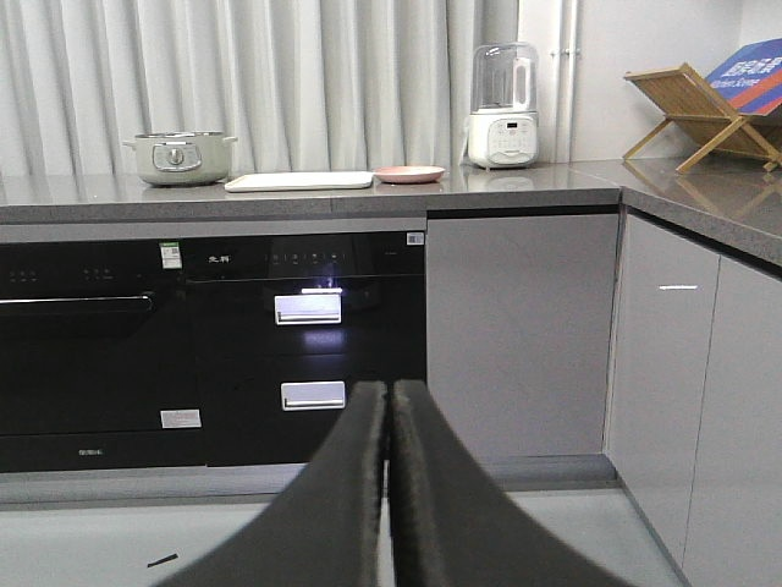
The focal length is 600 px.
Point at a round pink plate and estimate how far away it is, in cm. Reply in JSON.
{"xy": [408, 174], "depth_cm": 159.4}
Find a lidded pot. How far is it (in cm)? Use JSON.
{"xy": [179, 155], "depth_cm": 160.7}
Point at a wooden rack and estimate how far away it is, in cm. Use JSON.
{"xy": [701, 116], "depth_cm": 166.0}
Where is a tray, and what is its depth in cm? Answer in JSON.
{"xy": [299, 181], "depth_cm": 165.4}
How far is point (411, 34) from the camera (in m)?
1.95
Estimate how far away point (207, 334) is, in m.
1.52
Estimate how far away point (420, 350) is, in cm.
147.7
